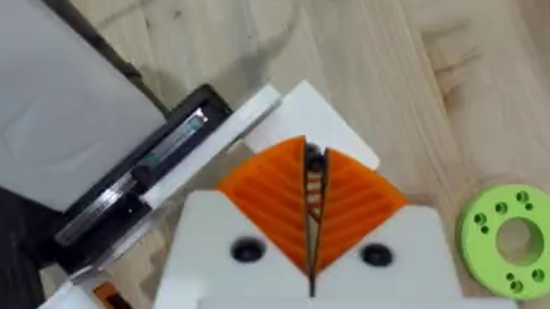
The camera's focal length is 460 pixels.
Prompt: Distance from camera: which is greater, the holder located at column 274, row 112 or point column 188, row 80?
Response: Probably point column 188, row 80.

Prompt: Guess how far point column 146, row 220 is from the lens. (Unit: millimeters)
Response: Looks like 213 mm.

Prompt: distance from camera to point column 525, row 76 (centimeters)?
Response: Looks like 38.6 cm.

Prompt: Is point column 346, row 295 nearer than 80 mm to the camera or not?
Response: no

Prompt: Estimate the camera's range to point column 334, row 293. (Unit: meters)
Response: The depth is 0.123 m.

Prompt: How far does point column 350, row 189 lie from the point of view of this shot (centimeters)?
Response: 16.7 cm from the camera.

